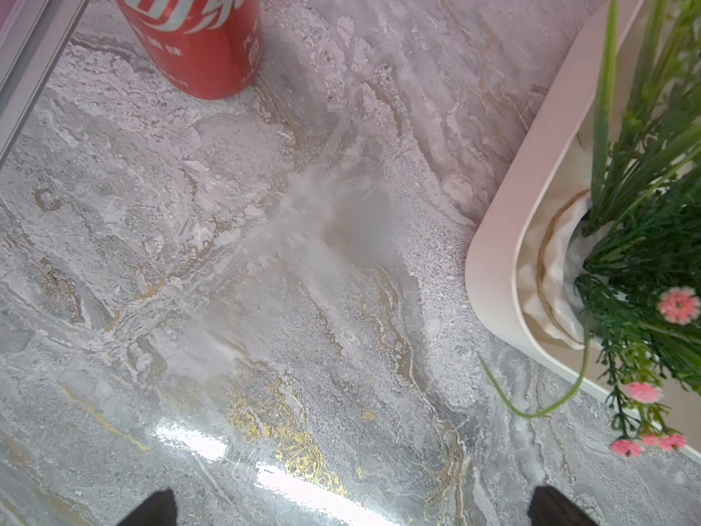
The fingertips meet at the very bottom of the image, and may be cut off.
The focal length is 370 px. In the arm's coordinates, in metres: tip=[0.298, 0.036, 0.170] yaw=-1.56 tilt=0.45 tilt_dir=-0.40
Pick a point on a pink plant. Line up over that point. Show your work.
Pink plant: pixel (680, 302)
Spot straight below the gripper: (311, 363)
Error right in the image: about 0.116 m
Error up in the image: about 0.047 m
Image right, in the arm's axes = (cos(yaw), sin(yaw)) = (cos(-1.56), sin(-1.56)) = (0.011, -1.000)
Image up, in the arm's axes = (-sin(yaw), cos(yaw)) = (1.000, 0.011)
Move = error right * image right + error up * image up = 0.116 * (0.011, -1.000) + 0.047 * (1.000, 0.011) = (0.048, -0.115) m
Goal = tip + move = (0.298, 0.036) + (0.048, -0.115) = (0.346, -0.079) m
Distance to move = sqrt(0.048^2 + (-0.115)^2) = 0.125 m
Lined up before moving (within 0.02 m)? 0.125 >= 0.02, so no
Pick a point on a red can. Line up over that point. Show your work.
Red can: pixel (194, 19)
Spot straight below the gripper: (311, 363)
Error right in the image: about -0.051 m
Error up in the image: about 0.154 m
Image right, in the arm's axes = (cos(yaw), sin(yaw)) = (cos(-1.56), sin(-1.56)) = (0.011, -1.000)
Image up, in the arm's axes = (-sin(yaw), cos(yaw)) = (1.000, 0.011)
Move = error right * image right + error up * image up = -0.051 * (0.011, -1.000) + 0.154 * (1.000, 0.011) = (0.153, 0.053) m
Goal = tip + move = (0.298, 0.036) + (0.153, 0.053) = (0.451, 0.089) m
Distance to move = sqrt(0.153^2 + 0.053^2) = 0.162 m
Lined up before moving (within 0.02 m)? 0.162 >= 0.02, so no
